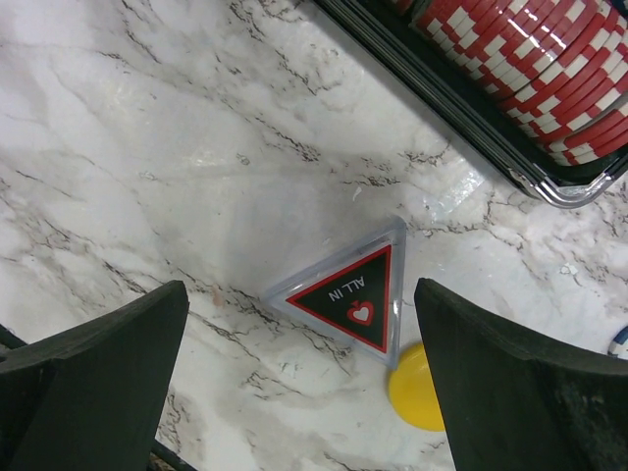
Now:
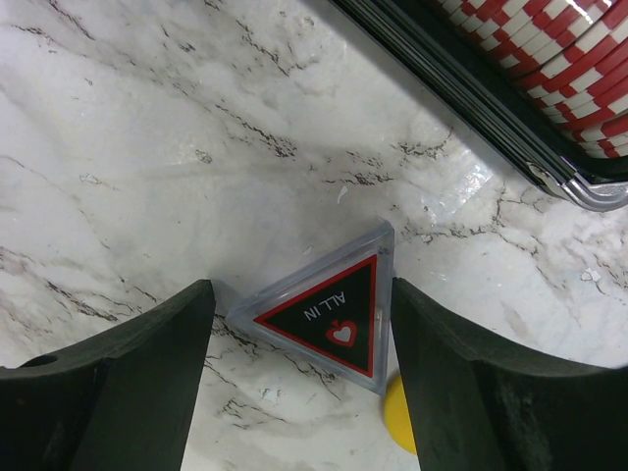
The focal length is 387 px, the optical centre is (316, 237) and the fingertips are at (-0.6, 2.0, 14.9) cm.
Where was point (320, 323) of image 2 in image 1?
[342, 304]
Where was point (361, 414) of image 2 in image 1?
[368, 389]
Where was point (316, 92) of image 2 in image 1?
[338, 109]
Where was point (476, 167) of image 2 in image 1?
[470, 173]
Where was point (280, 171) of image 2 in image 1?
[305, 173]
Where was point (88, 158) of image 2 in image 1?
[148, 158]
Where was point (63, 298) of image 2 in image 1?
[116, 277]
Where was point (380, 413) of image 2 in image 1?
[384, 388]
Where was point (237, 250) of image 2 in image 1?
[267, 239]
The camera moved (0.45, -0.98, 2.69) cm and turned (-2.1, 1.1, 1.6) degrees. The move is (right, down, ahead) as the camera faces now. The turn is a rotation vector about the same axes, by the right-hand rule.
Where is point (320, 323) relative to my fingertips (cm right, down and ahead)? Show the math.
Match in image 1: (342, 304)
Lens distortion: small
With the camera's turn undone = (342, 304) rotated by (2.1, -1.1, -1.6) degrees = (336, 289)
Parallax in y = 289 - 323 = -34 px
Pixels from centre = 289 - 237 = 52 px
Depth = (focal length * move down - pixels from centre * move ahead) / parallax = (387 * (-0.98) - 52 * 2.69) / (-34) = (-379.26 - 139.88) / (-34) = -519.14 / (-34) = 15.3 cm
Right of the camera = (x - centre x) * depth / focal length = (320 - 316) * 15.3 / 387 = 0.2 cm
Down from the camera = (y - centre y) * depth / focal length = (323 - 237) * 15.3 / 387 = 3.4 cm
From the fingertips = (right, down, depth) - fingertips = (0.2, 3.4, 15.3) - (-0.6, 2.0, 14.9) = (0.8, 1.4, 0.4) cm
Between the fingers? maybe
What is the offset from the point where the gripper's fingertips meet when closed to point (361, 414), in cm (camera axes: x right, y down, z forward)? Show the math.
Match in image 1: (368, 389)
Lens distortion: small
With the camera's turn undone = (368, 389) rotated by (2.1, -1.1, -1.6) degrees = (364, 371)
Parallax in y = 371 - 414 = -43 px
Pixels from centre = 371 - 237 = 134 px
Depth = (focal length * move down - pixels from centre * move ahead) / parallax = (387 * (-0.98) - 134 * 2.69) / (-43) = (-379.26 - 360.46) / (-43) = -739.72 / (-43) = 17.2 cm
Right of the camera = (x - centre x) * depth / focal length = (361 - 316) * 17.2 / 387 = 2.0 cm
Down from the camera = (y - centre y) * depth / focal length = (414 - 237) * 17.2 / 387 = 7.9 cm
From the fingertips = (right, down, depth) - fingertips = (2.0, 7.9, 17.2) - (-0.6, 2.0, 14.9) = (2.6, 5.9, 2.3) cm
Between the fingers? no
